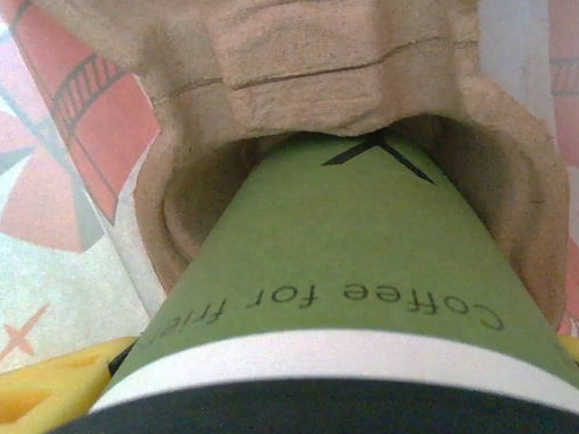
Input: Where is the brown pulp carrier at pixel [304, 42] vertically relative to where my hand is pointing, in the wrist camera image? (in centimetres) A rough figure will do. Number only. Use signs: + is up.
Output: 6
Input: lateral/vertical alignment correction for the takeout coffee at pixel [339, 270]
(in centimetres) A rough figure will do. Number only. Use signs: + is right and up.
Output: [0, 3]
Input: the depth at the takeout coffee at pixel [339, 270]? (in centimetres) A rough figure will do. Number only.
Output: 7
